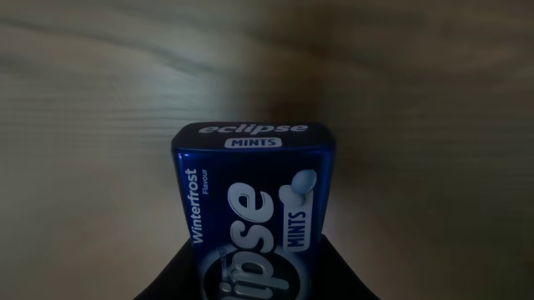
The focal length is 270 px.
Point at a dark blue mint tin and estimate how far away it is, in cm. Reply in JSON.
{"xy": [254, 166], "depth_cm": 6.2}
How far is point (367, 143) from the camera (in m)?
0.15
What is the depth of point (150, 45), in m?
0.14
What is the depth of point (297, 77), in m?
0.14
